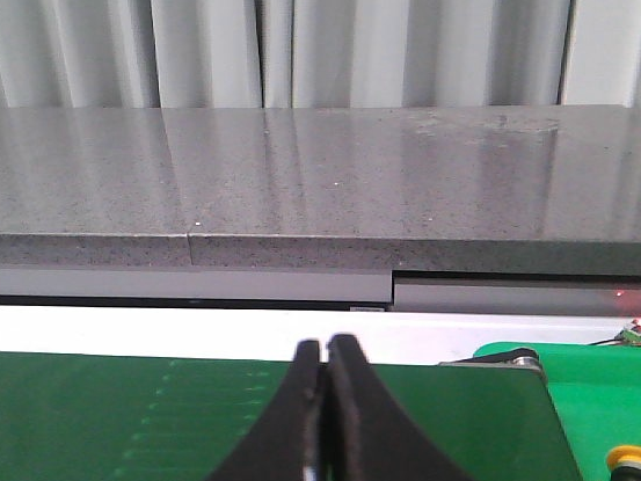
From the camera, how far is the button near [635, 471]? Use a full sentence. Looking through the camera, the button near [635, 471] is about 0.395 m away.
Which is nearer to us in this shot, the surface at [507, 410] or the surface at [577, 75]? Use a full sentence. The nearer to the camera, of the surface at [507, 410] and the surface at [577, 75], is the surface at [507, 410].
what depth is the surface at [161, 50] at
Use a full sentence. The surface at [161, 50] sits 1.146 m from the camera.
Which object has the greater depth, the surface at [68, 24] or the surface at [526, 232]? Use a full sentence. Of the surface at [68, 24] and the surface at [526, 232], the one sitting further away is the surface at [68, 24].
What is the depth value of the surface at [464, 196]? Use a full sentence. The depth of the surface at [464, 196] is 0.690 m.
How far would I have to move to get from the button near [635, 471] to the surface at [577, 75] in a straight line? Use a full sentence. In the real scene, the button near [635, 471] and the surface at [577, 75] are separated by 0.895 m, point to point.
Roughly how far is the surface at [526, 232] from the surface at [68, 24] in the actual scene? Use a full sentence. The distance separating the surface at [526, 232] and the surface at [68, 24] is roughly 0.990 m.
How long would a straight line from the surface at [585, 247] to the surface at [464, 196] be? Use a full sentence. The surface at [585, 247] and the surface at [464, 196] are 0.158 m apart.
